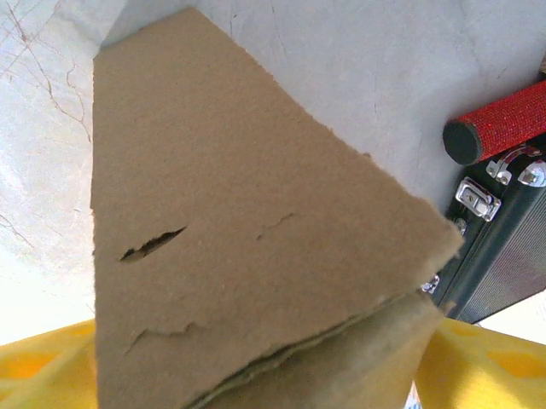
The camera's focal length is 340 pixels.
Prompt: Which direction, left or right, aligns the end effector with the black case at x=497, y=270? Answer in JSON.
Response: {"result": "right"}

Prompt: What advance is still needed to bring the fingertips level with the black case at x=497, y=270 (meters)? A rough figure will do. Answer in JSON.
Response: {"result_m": 0.22}

